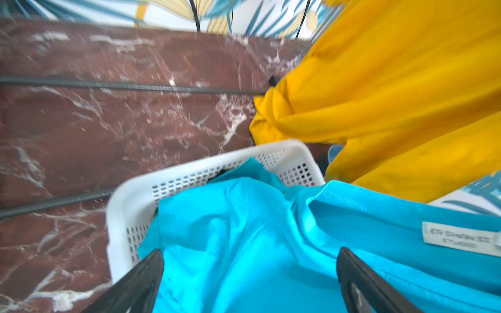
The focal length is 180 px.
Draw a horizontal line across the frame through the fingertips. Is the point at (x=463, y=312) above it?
No.
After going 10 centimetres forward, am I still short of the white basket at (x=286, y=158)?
yes
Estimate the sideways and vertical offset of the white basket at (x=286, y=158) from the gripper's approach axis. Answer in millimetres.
Move 80 millimetres right and 92 millimetres down.
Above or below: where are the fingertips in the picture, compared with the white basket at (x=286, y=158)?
The fingertips appear below the white basket at (x=286, y=158) in the picture.
